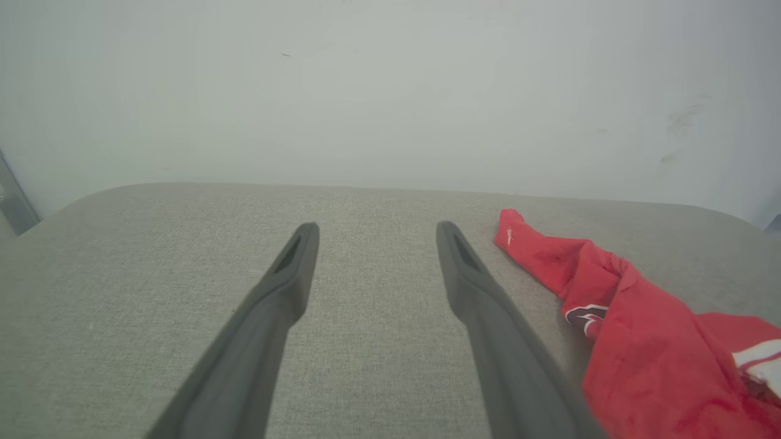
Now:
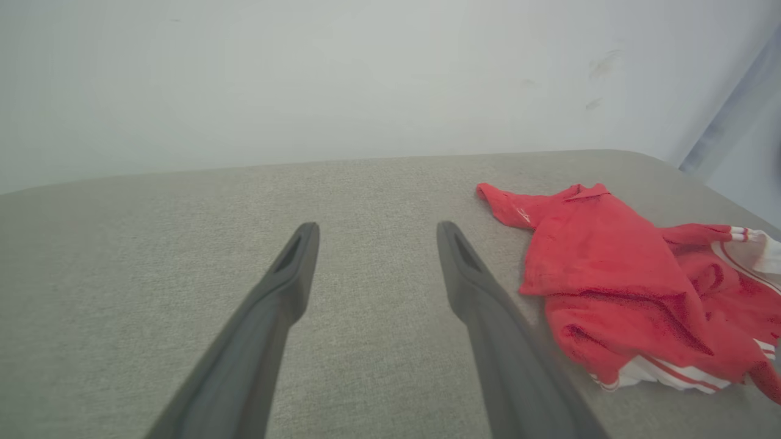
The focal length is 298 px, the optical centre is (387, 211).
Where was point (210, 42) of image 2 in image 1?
[311, 76]
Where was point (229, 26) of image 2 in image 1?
[329, 63]
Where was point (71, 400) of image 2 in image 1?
[183, 373]
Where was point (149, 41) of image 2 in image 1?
[261, 71]
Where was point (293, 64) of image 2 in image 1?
[379, 99]
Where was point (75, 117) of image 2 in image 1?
[186, 129]
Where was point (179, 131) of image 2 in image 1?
[269, 150]
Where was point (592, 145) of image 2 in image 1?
[666, 199]
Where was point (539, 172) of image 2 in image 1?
[616, 220]
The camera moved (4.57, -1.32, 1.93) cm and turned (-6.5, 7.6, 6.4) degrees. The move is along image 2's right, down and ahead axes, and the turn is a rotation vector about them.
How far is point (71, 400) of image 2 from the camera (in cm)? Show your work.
Same point in image 1: (183, 373)
Lens distortion: too large to triangulate
Depth by eye ≈ 17.4 cm
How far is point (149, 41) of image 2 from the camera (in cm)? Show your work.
Same point in image 1: (261, 71)
Lens distortion: too large to triangulate
Depth by eye ≈ 44.0 cm
